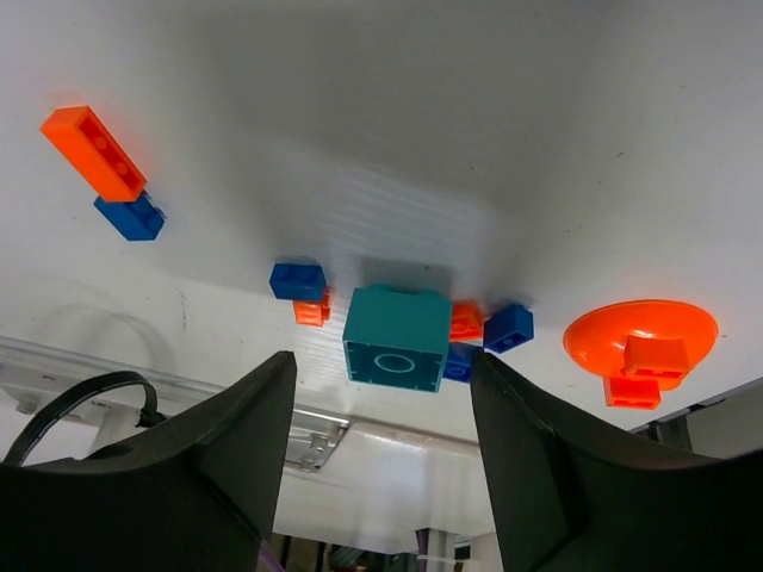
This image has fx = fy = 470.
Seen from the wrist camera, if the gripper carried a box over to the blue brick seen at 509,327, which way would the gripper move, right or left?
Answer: right
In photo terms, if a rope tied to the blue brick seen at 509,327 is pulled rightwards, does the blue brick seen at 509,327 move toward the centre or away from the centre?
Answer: away from the centre
